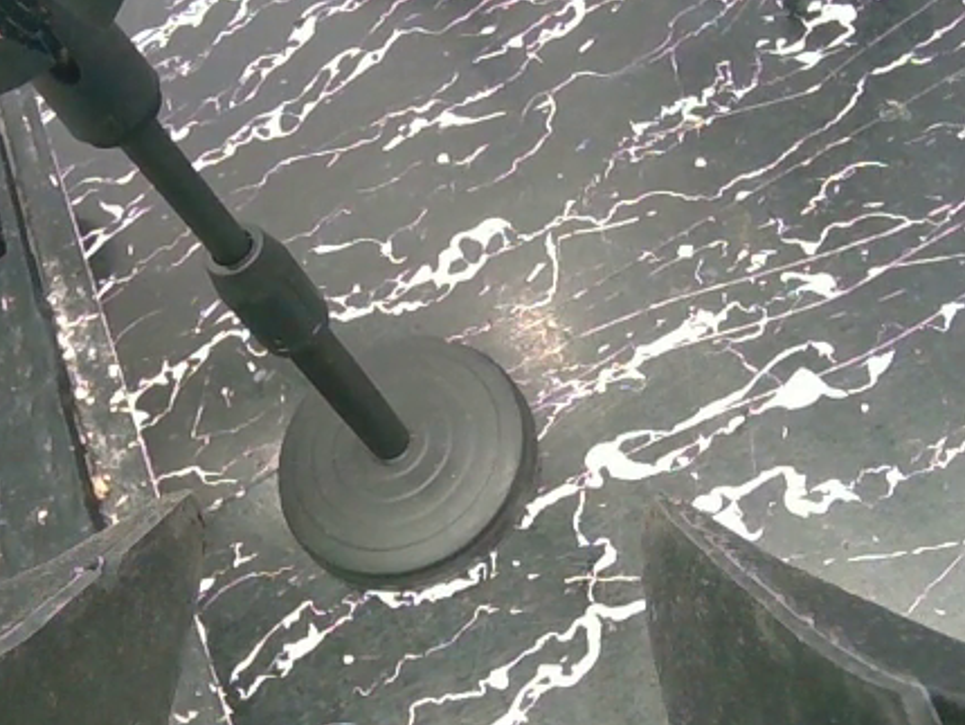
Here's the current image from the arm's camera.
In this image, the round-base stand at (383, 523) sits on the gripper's left.
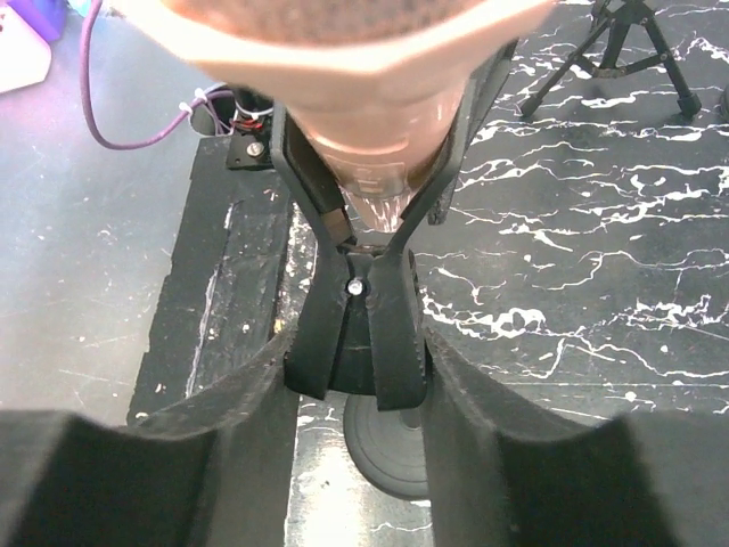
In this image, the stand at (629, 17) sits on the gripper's right.
